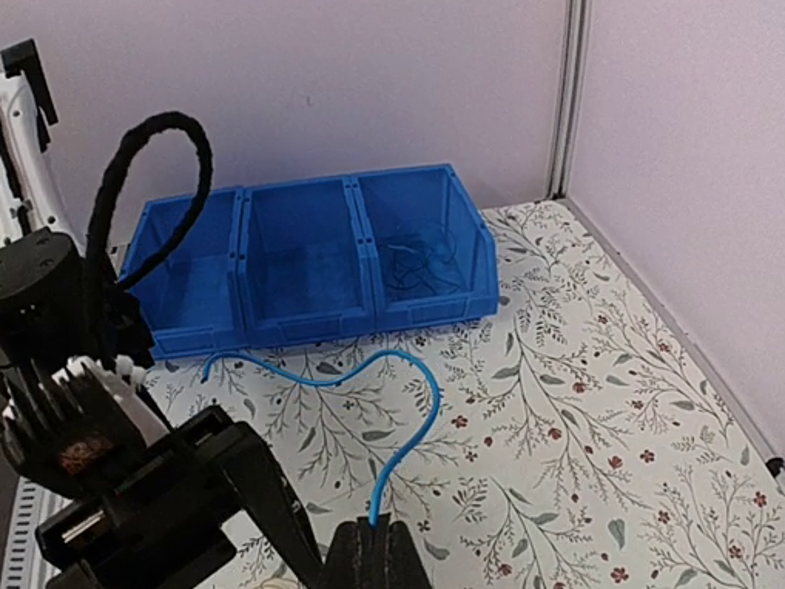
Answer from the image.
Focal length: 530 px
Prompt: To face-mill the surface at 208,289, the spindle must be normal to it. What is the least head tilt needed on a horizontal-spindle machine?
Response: 89°

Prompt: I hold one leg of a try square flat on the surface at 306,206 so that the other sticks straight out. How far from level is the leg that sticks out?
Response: 3°

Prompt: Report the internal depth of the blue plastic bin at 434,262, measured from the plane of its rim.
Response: 10.8 cm

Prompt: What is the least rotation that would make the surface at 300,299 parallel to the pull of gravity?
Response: 89°

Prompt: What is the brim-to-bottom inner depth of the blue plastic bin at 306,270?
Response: 11.1 cm

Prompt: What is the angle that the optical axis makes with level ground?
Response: 41°

